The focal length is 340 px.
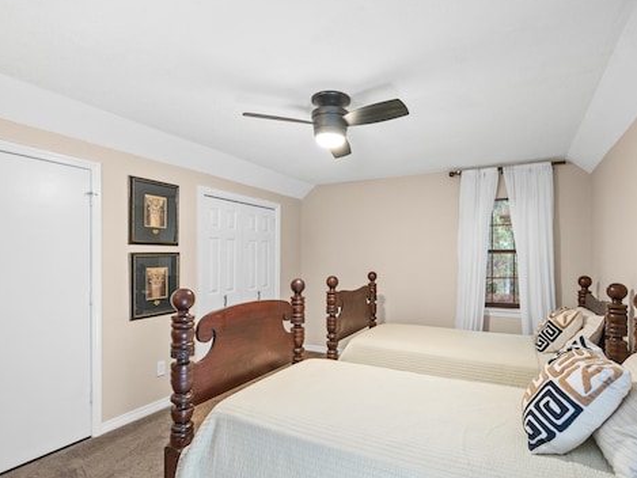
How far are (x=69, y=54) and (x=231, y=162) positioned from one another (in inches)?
73.3

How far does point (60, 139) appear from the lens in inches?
103

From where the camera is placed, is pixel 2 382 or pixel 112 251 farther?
pixel 112 251

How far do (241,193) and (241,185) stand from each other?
95 mm

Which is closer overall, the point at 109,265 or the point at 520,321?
the point at 109,265

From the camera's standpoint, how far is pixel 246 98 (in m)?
2.32

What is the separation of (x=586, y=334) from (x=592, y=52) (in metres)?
1.64

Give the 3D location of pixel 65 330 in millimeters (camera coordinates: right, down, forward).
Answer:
(-1806, 668, 2610)

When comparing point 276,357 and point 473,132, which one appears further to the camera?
point 473,132

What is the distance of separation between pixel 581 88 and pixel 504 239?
2.01m

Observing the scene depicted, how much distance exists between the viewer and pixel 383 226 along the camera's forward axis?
441cm

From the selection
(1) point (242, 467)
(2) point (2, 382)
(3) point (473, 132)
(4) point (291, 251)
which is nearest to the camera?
(1) point (242, 467)

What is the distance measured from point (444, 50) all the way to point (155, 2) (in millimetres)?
1320

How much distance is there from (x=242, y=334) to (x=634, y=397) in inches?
67.8

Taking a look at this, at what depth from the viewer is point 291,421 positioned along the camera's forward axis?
4.73ft

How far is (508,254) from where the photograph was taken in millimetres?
3705

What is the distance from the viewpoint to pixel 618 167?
7.86ft

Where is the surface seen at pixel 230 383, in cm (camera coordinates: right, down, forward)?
(-46, 78, 186)

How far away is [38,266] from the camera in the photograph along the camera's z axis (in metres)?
2.49

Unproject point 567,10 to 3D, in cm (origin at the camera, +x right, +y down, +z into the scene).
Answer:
(103, -94, 138)

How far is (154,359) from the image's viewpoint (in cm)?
318

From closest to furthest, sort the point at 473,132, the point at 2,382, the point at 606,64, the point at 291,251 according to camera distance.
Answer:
the point at 606,64, the point at 2,382, the point at 473,132, the point at 291,251

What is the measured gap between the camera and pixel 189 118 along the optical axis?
2725 millimetres
